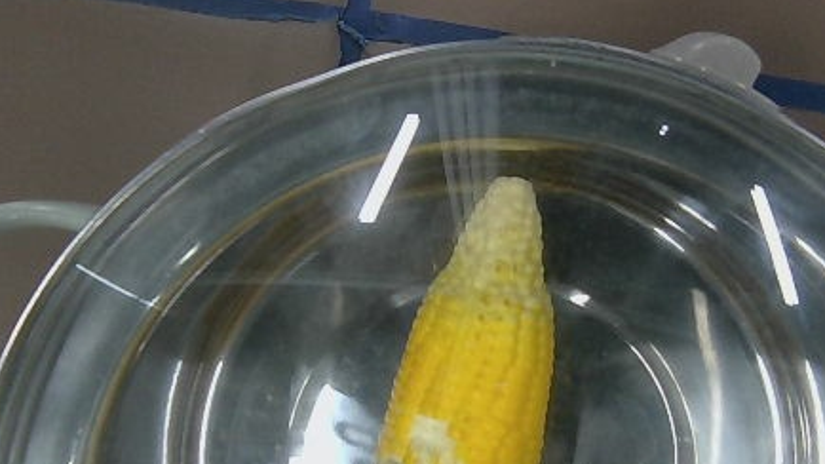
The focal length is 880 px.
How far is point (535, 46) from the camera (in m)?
0.19
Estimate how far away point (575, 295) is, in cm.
28.6
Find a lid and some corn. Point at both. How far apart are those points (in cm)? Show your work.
Lid: at (780, 392), depth ≈ 26.0 cm
Corn: at (470, 390), depth ≈ 23.8 cm
Gap across the image ≈ 9.2 cm
Depth gap = 26.0 - 23.8 = 2.2 cm
Straight-line distance = √(gap across the image² + depth gap²) = √(9.2² + 2.2²) = 9.5 cm
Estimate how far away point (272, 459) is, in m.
0.29
